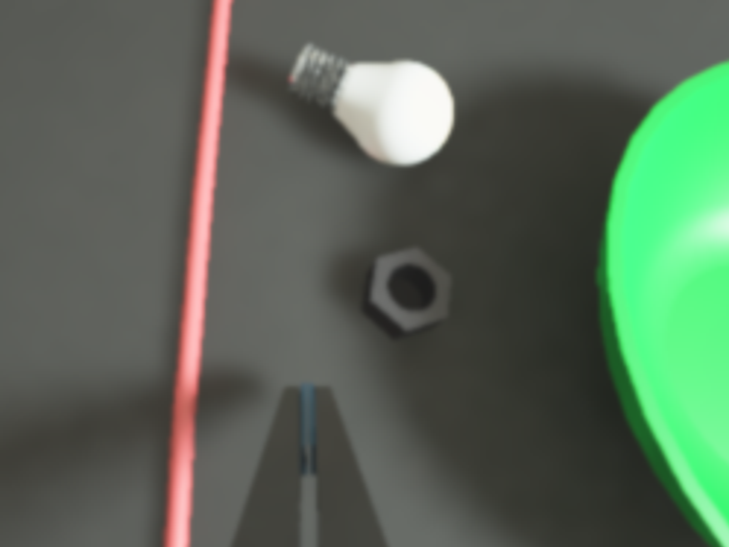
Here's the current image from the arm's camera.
- depth from camera for the nut seen at (x=420, y=279)
- 157 mm
- Tell me the distance between point (x=510, y=153) and the nut seen at (x=420, y=279).
- 56 mm
- Give me the range from the camera to the bulb seen at (x=379, y=103).
- 152 mm
- How far does the camera sit from point (x=499, y=141)?
- 186 mm
- How much further away from here is point (x=528, y=378) than point (x=171, y=349)?
- 21 mm
- Find the depth of point (x=428, y=138).
- 156 mm
